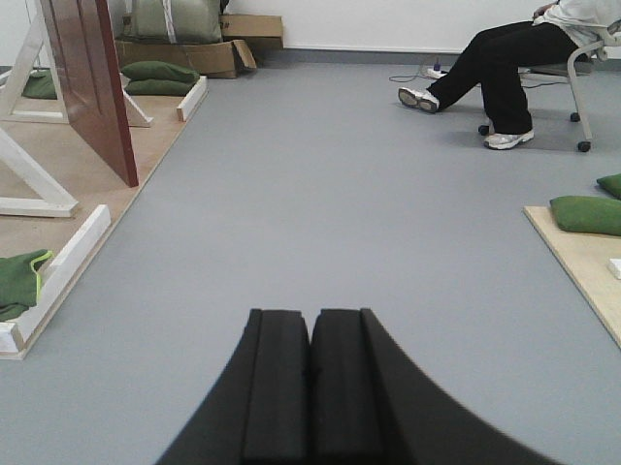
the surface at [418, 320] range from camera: 1418 millimeters.
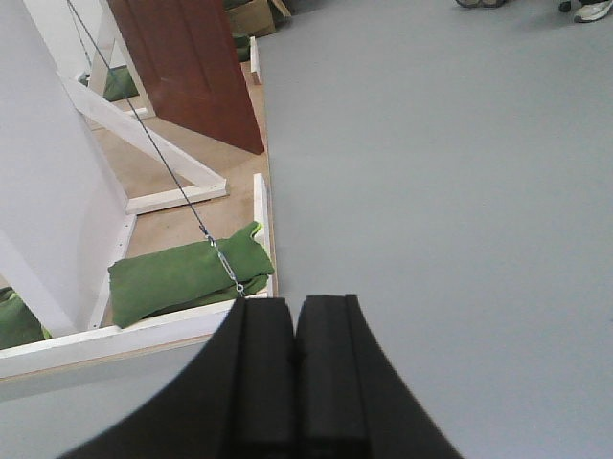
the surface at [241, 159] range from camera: 2031 millimeters.
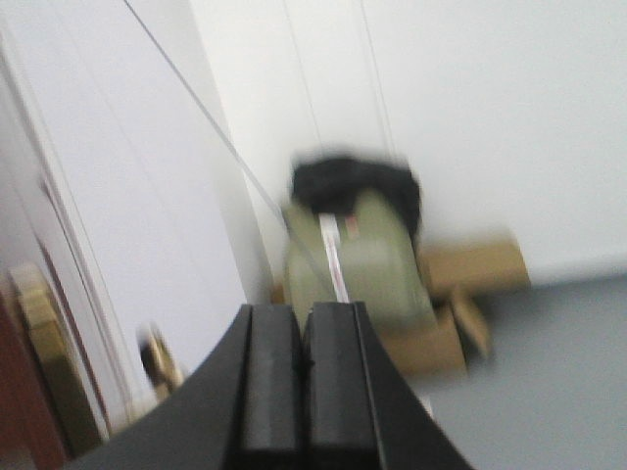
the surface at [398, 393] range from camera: 91 millimeters.
